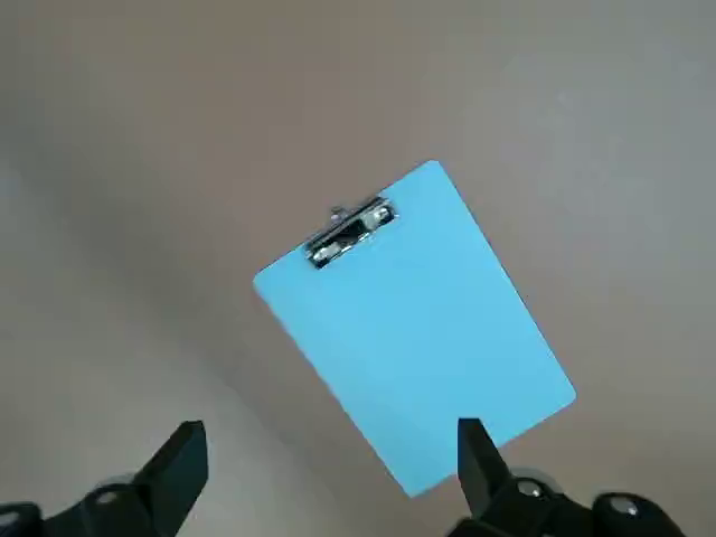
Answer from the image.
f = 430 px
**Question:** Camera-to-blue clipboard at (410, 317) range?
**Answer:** The camera is 0.455 metres from the blue clipboard at (410, 317).

